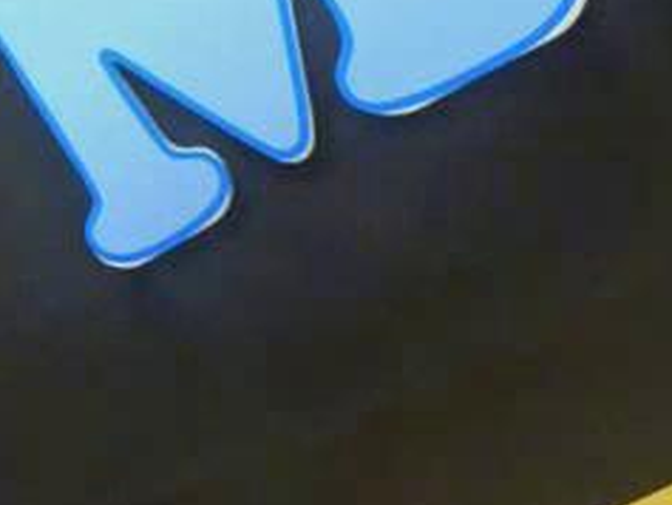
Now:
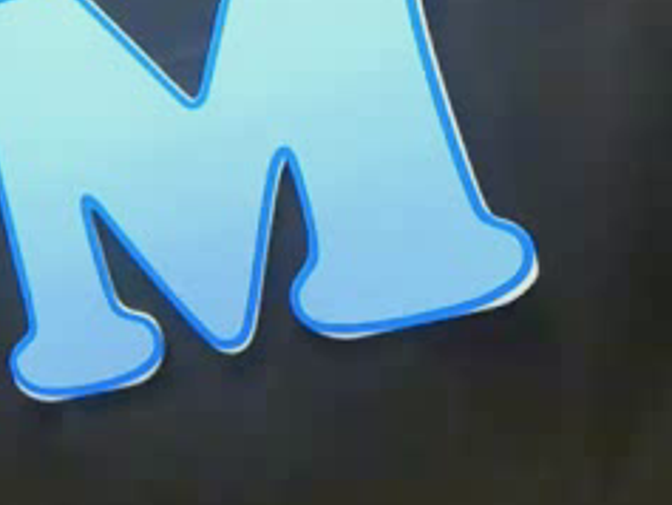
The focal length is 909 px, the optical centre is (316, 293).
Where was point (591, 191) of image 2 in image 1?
out of view
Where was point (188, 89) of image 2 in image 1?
out of view
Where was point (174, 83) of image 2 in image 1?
out of view
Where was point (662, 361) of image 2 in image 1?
out of view
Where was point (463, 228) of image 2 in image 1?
out of view
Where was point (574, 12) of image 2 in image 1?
out of view
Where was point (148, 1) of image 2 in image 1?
out of view
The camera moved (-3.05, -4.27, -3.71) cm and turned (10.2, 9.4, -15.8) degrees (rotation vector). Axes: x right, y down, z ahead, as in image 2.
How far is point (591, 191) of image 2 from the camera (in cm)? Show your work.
Same point in image 1: out of view, so can't triangulate
Depth by eye ≈ 51.8 cm
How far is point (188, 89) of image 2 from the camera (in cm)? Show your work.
Same point in image 1: out of view, so can't triangulate
Depth by eye ≈ 53.3 cm
